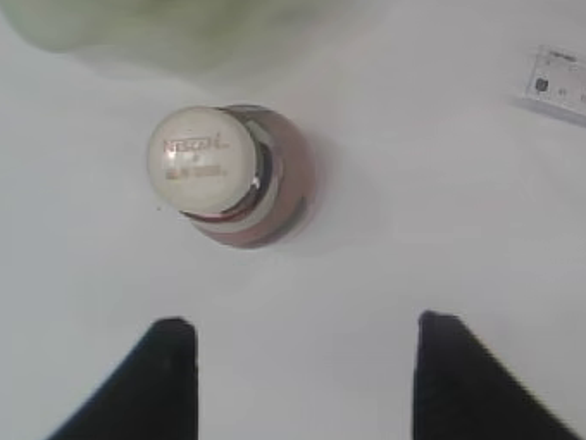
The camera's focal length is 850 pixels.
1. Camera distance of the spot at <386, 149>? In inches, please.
The depth is 16.0 inches.
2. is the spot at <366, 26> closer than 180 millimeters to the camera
Nope
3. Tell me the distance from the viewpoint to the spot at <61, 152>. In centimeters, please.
Its depth is about 42.1 centimeters.
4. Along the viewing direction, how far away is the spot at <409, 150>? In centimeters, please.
The depth is 40.5 centimeters.
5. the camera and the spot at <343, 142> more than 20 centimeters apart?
Yep
